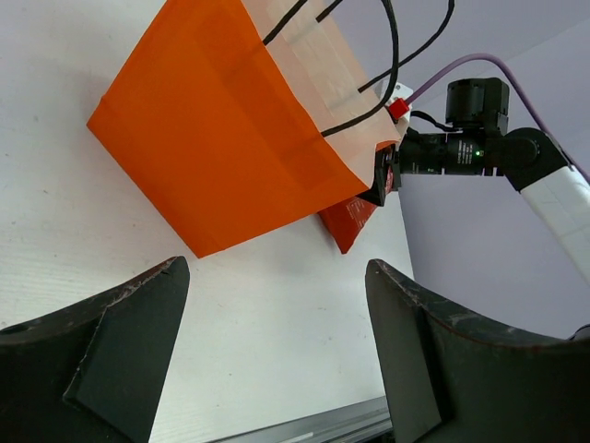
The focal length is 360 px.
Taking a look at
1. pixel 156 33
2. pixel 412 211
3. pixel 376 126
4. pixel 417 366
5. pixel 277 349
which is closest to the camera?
pixel 417 366

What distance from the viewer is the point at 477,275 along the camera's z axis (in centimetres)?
81.2

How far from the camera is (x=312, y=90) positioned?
0.38 meters

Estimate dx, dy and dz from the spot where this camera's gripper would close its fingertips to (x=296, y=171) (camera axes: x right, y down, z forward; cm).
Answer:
(1.2, -6.2, 15.3)

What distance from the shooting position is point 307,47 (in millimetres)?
350

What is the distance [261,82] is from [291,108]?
30mm

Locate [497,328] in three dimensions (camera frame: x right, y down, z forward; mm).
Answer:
(45, 22, 77)

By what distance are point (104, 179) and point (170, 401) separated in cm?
26.0

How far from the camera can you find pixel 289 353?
53.1 centimetres

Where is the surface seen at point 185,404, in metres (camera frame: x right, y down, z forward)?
(-0.116, 0.203, 0.407)

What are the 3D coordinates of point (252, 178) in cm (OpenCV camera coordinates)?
(-3.3, -4.3, 33.3)

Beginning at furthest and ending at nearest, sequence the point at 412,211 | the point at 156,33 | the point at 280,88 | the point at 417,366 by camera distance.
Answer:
the point at 412,211, the point at 156,33, the point at 280,88, the point at 417,366

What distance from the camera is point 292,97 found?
258mm

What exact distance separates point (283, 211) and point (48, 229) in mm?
237

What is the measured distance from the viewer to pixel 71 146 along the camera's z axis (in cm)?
39.8

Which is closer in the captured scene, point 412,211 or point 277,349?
point 277,349

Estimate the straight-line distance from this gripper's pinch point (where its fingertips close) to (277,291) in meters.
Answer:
0.41

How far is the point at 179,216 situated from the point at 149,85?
156 mm

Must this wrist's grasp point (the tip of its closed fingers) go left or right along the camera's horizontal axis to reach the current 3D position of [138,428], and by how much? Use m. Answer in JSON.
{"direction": "left", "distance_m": 0.038}

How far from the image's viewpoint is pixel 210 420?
0.42 meters

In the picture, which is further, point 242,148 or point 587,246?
point 587,246

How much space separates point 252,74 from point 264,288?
1.106 feet

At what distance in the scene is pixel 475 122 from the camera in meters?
0.46

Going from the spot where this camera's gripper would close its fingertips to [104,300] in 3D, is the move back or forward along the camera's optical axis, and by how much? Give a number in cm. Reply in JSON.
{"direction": "back", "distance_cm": 5.3}

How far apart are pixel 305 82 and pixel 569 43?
73.1 centimetres

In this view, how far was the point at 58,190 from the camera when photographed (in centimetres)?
37.6

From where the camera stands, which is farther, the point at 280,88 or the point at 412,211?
the point at 412,211
